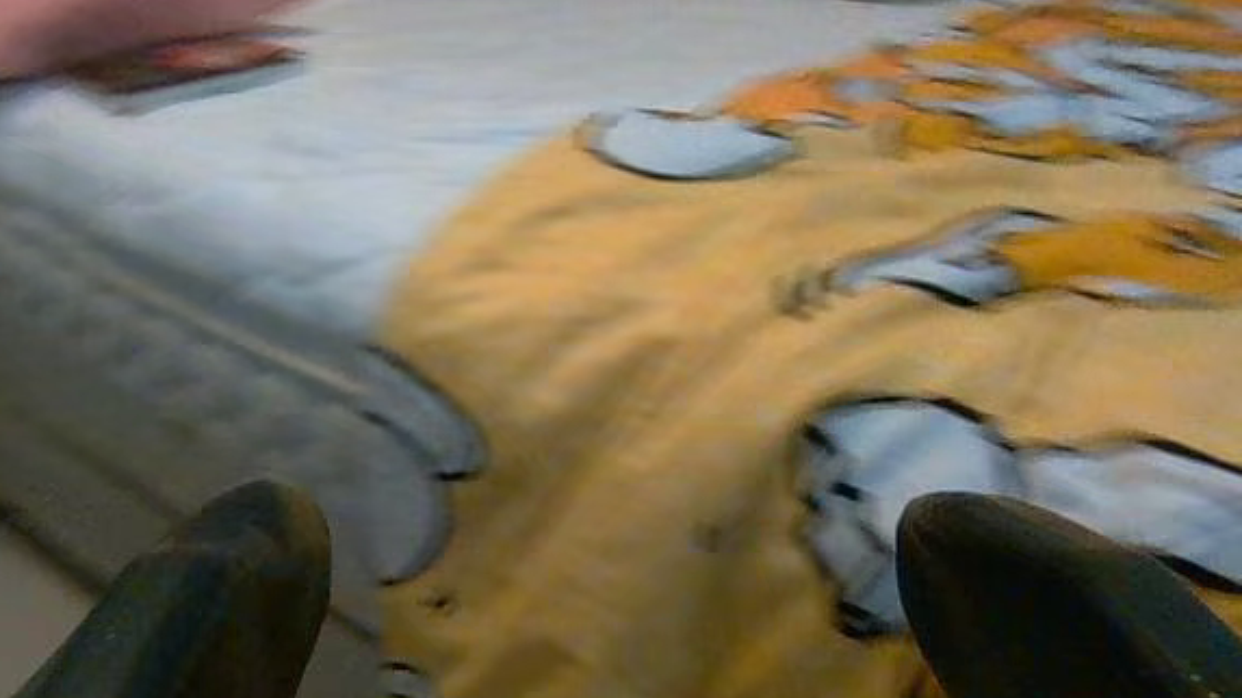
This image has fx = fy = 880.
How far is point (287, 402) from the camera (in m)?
0.56
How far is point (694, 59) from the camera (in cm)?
88.7
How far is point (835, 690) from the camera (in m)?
0.35
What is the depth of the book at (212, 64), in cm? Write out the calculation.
True size: about 19.9 cm
Endpoints: (86, 93), (292, 47)
Apparent size = sqrt((292 - 86)^2 + (93 - 47)^2) = 211 px
Distance from the camera = focal length * true size / apparent size = 880 * 19.9 / 211 = 83.0 cm
